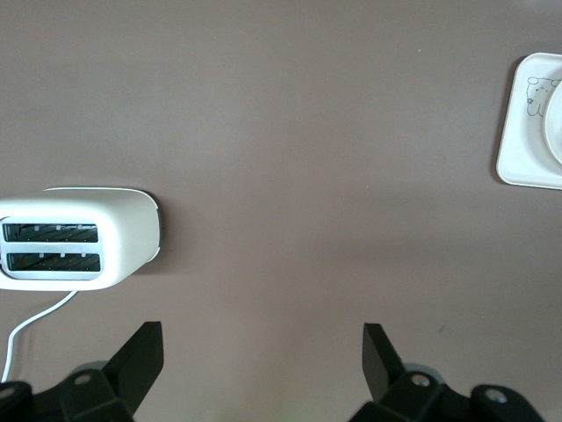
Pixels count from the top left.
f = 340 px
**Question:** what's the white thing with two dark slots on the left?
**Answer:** a two-slot toaster

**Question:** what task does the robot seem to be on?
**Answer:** Probably a tabletop manipulation task around the toaster and tray, but the gripper isn't holding anything visible so the exact step isn't clear.

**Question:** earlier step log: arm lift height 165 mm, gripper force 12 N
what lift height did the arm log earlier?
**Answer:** The logged arm lift height was 165 mm.

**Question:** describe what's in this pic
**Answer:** A wrist-camera view of a plain grey-brown surface with a white toaster and its cord on the left, part of a white tray with a cartoon drawing at the upper right, and two black gripper fingers at the bottom.

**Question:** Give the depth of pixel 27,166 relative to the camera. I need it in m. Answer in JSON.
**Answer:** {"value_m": 0.597}

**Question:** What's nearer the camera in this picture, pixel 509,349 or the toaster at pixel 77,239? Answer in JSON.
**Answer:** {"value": "toaster at pixel 77,239"}

